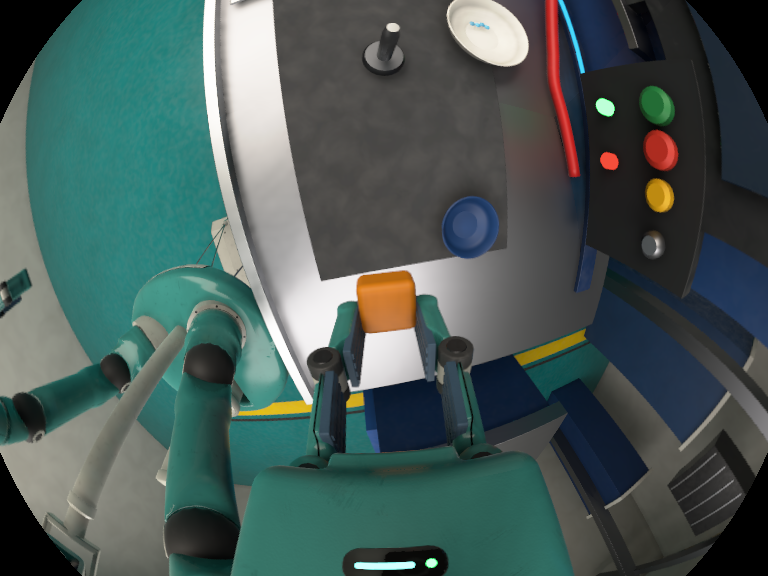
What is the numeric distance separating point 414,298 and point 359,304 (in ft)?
0.092

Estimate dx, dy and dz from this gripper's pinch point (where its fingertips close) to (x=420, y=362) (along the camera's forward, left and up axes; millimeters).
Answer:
(438, -83, -153)

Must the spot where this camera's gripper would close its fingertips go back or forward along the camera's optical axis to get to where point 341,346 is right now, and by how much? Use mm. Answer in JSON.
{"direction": "back", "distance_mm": 24}

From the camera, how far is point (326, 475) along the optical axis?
0.148 feet

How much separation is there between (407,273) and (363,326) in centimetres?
3.6

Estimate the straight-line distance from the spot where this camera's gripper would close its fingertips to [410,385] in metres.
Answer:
1.017

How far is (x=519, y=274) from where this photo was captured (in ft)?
1.641

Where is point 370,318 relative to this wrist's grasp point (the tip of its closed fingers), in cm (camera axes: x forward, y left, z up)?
(-0.6, 1.0, 0.7)

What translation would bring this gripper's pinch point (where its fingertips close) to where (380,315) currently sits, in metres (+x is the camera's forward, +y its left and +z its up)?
(-0.006, 0.005, 0.009)

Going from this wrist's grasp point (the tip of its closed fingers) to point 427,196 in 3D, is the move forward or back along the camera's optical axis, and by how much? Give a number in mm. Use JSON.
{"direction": "forward", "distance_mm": 268}

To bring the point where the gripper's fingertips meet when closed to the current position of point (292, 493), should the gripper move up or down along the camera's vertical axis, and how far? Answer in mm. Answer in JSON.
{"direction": "down", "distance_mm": 22}

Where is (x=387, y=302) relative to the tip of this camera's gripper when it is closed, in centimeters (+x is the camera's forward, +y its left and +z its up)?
(-1.0, 0.1, 1.6)

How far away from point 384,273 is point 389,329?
1.18 inches

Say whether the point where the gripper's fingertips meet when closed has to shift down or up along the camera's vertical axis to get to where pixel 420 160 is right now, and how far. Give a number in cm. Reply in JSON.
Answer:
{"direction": "up", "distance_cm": 23.2}

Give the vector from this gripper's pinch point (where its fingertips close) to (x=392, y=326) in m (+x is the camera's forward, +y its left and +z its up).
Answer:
(-0.003, -0.002, 0.003)

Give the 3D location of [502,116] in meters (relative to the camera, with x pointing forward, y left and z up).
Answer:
(0.350, -0.217, 0.314)

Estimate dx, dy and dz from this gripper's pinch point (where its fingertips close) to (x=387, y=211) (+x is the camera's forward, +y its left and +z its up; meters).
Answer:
(0.272, -0.003, 0.151)

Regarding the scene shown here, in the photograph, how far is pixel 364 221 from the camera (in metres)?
0.410

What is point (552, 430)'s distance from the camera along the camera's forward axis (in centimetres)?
75.0

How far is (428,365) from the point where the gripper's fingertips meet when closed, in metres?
0.033
